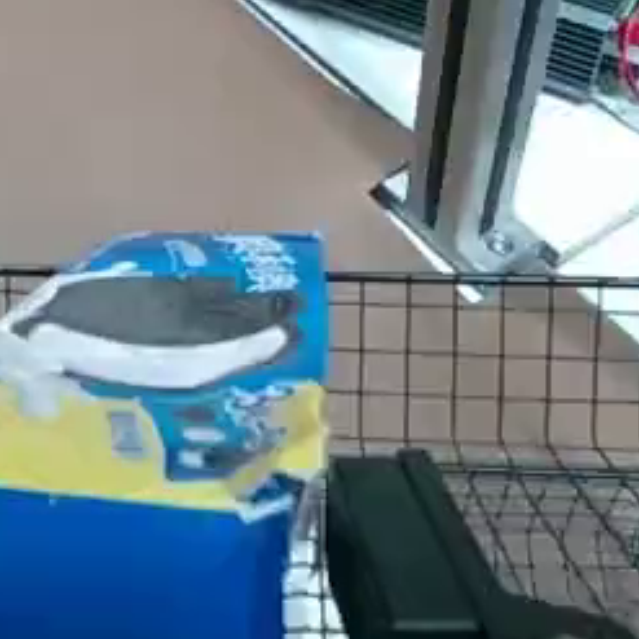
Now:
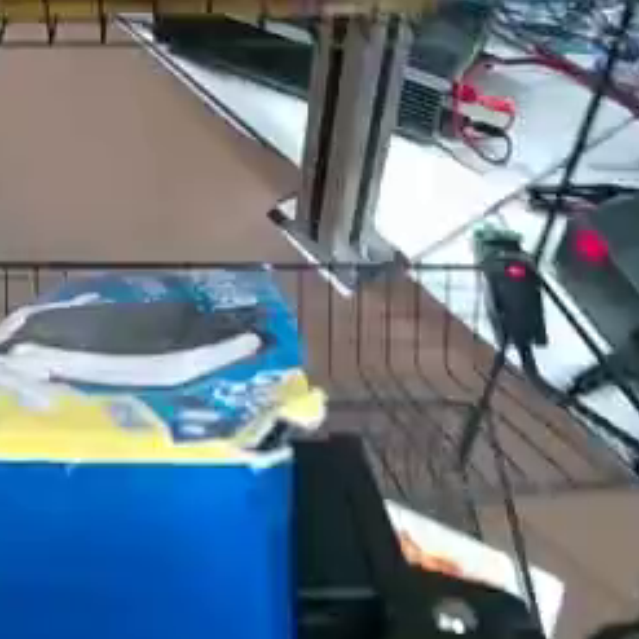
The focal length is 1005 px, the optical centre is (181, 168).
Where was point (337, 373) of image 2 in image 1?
[465, 424]
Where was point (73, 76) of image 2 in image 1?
[133, 22]
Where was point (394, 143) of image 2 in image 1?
[542, 104]
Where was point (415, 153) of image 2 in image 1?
[567, 115]
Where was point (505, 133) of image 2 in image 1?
out of view
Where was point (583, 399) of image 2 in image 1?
out of view
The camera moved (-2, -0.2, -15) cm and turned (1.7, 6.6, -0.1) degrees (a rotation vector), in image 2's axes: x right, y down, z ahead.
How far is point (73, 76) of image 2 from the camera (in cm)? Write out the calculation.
Match in image 1: (133, 22)
Lens distortion: small
With the camera's turn undone = (133, 22) rotated by (-1.7, -6.6, 0.1) degrees = (16, 51)
Disparity in x = 16 - 73 = -57 px
Pixels from centre = 16 - 181 = -165 px
Depth = (focal length * move right - pixels from centre * move ahead) / disparity = (1005 * (-2) - (-165) * (-15)) / (-57) = (-2010 - 2475) / (-57) = -4485 / (-57) = 78.7 cm
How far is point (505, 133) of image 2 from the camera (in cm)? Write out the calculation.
Match in image 1: out of view, so can't triangulate
Depth by eye ~ 73.7 cm
